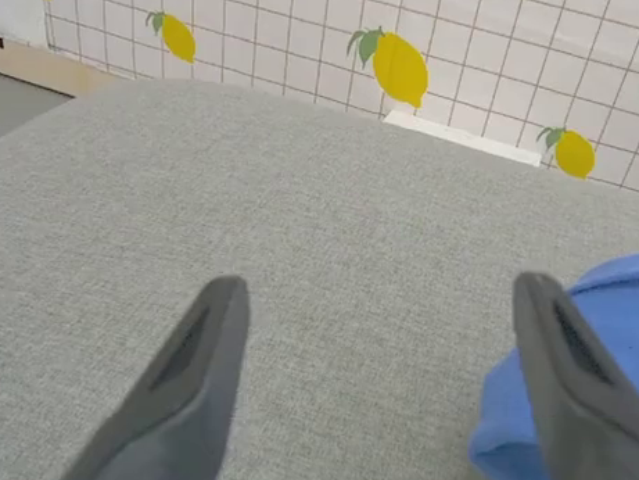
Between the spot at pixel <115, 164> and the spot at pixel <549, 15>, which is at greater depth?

the spot at pixel <549, 15>

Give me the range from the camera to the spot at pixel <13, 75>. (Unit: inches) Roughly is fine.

46 inches

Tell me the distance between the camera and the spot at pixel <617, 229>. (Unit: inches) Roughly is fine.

14 inches

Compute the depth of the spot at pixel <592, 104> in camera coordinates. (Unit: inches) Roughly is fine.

34 inches

